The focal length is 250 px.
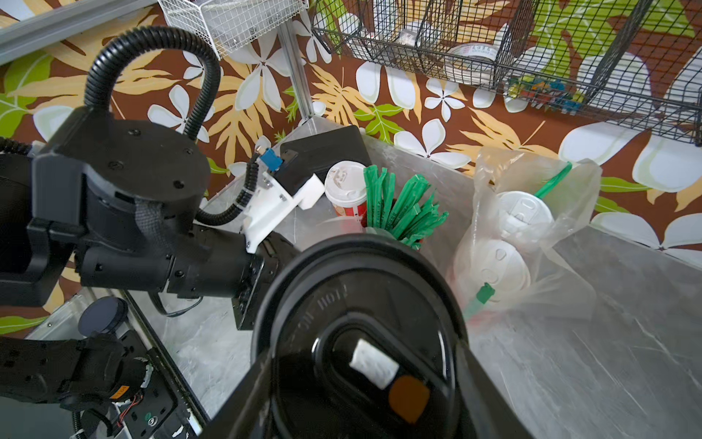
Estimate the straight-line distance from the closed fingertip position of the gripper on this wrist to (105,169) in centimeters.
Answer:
14.5

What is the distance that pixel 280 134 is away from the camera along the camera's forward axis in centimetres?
87.9

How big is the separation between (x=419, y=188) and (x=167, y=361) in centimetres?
56.0

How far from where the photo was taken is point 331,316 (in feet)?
0.311

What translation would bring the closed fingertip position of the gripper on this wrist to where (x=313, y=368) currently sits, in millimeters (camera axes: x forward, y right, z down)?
(-4, -14, 1)

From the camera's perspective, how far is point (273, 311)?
4.06 inches

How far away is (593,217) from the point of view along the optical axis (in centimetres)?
53.1

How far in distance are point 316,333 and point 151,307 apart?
2.090 ft

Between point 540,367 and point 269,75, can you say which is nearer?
point 540,367

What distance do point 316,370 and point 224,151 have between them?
0.780 m

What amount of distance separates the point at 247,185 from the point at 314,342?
0.159 meters

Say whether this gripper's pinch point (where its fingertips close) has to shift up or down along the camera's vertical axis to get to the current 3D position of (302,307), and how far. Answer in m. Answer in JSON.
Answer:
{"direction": "up", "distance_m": 0.018}

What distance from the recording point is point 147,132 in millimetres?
149

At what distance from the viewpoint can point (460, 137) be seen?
2.005ft

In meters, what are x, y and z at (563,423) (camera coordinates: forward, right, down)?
(0.361, 0.314, 0.280)

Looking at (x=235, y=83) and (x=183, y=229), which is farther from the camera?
(x=235, y=83)

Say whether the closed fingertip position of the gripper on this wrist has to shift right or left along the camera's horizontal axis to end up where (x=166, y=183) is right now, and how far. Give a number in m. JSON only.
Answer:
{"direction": "left", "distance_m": 0.103}

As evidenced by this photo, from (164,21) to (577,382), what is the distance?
972mm

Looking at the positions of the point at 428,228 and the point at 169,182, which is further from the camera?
the point at 428,228

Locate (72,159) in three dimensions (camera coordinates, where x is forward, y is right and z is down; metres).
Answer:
(0.117, -0.131, -0.026)

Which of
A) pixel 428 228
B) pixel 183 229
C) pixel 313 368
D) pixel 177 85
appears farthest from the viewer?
pixel 177 85

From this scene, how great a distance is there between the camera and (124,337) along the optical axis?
0.508 metres

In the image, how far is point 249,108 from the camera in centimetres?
74.2

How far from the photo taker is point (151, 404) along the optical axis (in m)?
0.433

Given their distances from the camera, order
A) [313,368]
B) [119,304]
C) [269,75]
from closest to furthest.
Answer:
[313,368]
[119,304]
[269,75]

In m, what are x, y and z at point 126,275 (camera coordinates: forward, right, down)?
(0.171, -0.155, 0.037)

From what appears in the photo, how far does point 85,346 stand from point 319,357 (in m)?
0.492
